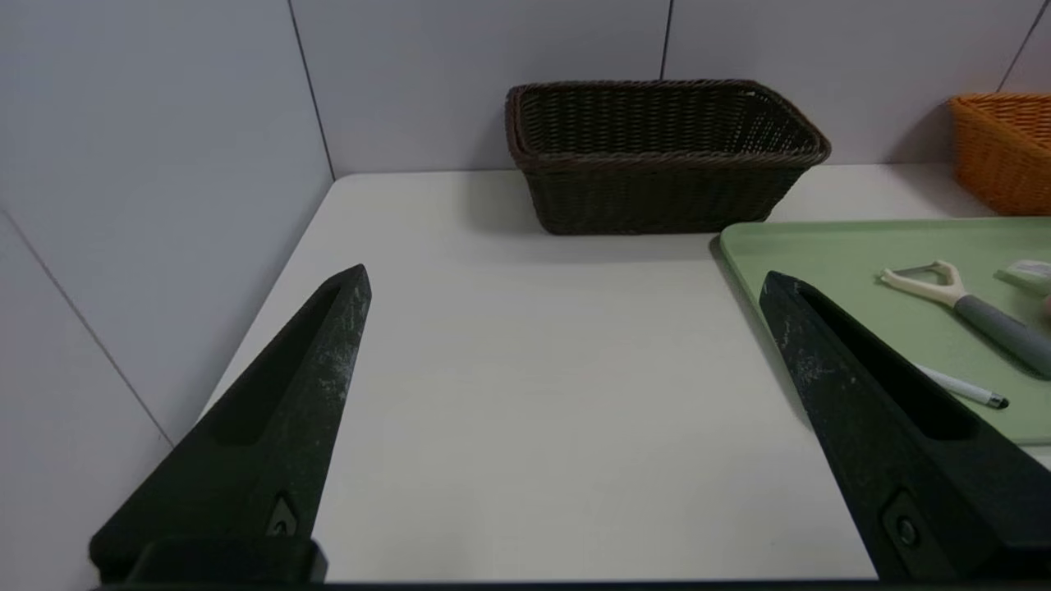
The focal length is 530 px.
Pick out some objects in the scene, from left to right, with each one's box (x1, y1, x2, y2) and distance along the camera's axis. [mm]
- dark brown wicker basket: [505, 80, 831, 235]; 457 mm
- green tray: [720, 218, 1051, 444]; 501 mm
- vegetable peeler: [880, 260, 1051, 379]; 383 mm
- white pen: [916, 364, 1009, 410]; 360 mm
- orange wicker basket: [949, 93, 1051, 216]; 535 mm

